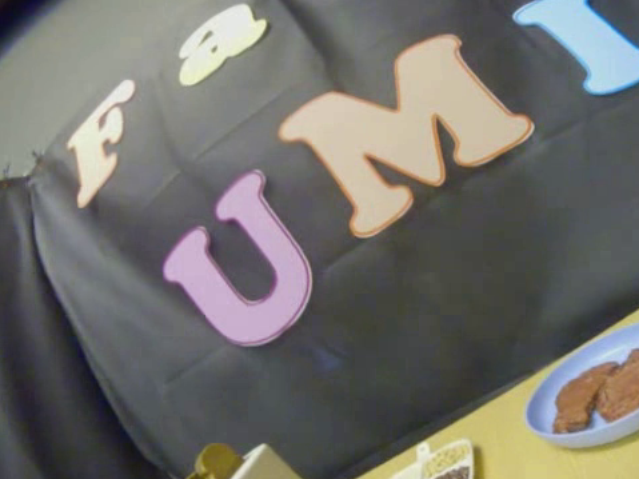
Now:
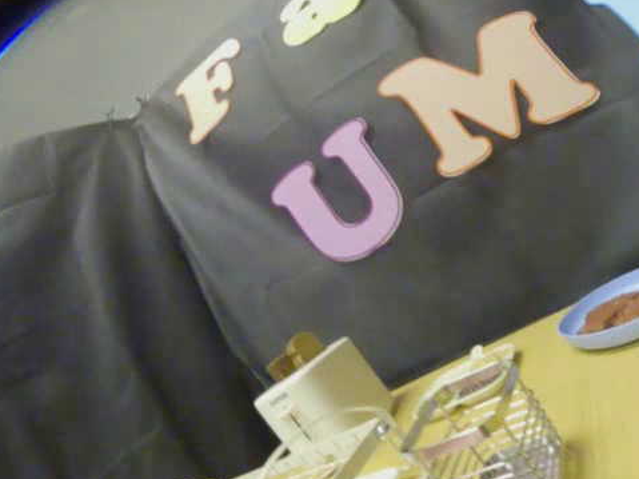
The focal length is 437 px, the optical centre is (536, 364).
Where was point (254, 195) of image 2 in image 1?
[145, 269]
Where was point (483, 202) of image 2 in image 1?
[405, 265]
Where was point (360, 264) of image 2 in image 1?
[270, 349]
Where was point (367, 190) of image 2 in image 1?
[270, 258]
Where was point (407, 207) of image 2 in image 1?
[317, 277]
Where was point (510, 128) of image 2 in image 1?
[433, 174]
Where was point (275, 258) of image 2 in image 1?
[173, 345]
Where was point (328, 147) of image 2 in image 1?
[223, 208]
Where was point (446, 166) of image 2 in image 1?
[360, 224]
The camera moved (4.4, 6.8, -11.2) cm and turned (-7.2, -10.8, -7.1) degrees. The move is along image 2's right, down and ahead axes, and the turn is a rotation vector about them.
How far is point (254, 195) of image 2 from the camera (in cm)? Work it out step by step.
Match in image 1: (145, 269)
Lens distortion: too large to triangulate
Depth by eye ≈ 83.3 cm
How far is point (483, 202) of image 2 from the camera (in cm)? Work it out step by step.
Match in image 1: (405, 265)
Lens distortion: too large to triangulate
Depth by eye ≈ 78.6 cm
